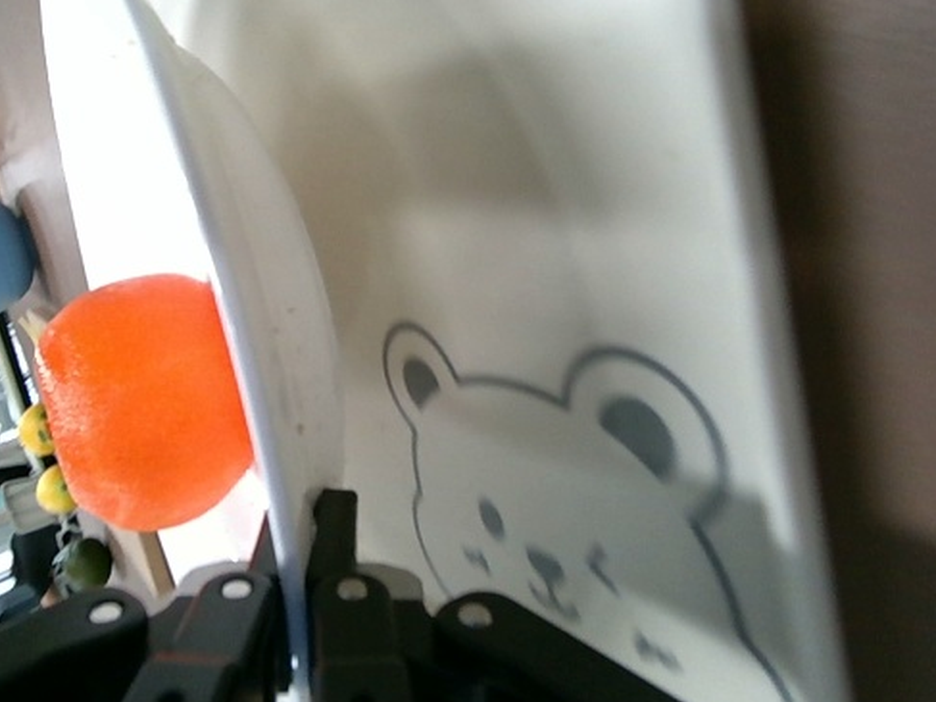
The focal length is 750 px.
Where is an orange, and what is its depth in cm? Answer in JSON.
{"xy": [137, 385], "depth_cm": 18.1}
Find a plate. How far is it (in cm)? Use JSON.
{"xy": [231, 218], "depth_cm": 12.2}
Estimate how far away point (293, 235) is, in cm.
15.4
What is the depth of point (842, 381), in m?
0.10
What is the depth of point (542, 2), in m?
0.13
